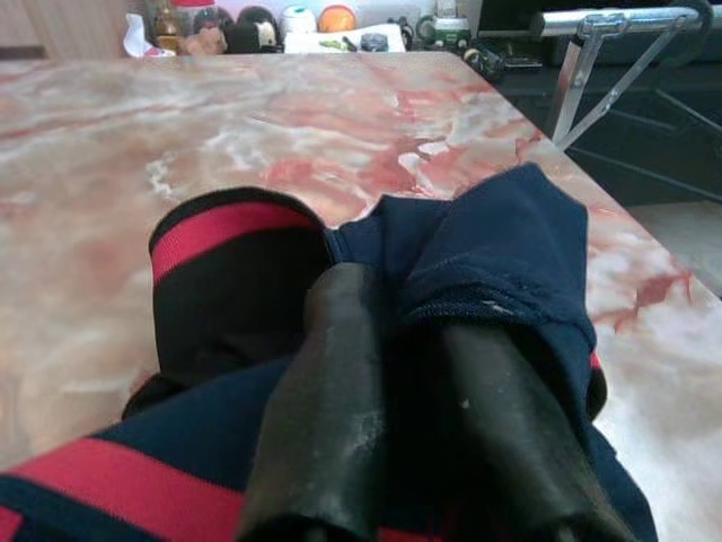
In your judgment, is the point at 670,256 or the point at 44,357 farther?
the point at 670,256

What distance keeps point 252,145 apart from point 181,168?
0.062 m

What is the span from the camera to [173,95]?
18.57 inches

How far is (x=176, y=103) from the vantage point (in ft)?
1.486

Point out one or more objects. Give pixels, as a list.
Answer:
- cloth (496, 248)

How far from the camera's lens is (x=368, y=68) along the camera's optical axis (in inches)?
21.74

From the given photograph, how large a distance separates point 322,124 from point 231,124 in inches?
3.22

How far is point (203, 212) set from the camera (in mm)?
159

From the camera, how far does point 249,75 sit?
52.7 centimetres

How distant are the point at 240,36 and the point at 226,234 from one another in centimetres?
113.3

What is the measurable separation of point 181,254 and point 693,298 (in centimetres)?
24.7

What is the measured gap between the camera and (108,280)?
0.237 meters

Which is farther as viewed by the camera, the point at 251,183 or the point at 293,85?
the point at 293,85

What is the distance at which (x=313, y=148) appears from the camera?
1.200ft

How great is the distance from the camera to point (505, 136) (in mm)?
396

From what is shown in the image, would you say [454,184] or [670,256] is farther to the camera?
[454,184]

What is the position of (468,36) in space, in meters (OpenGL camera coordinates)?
(0.294, 0.647, -1.247)

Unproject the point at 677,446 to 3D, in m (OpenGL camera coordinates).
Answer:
(0.116, -0.064, -0.166)
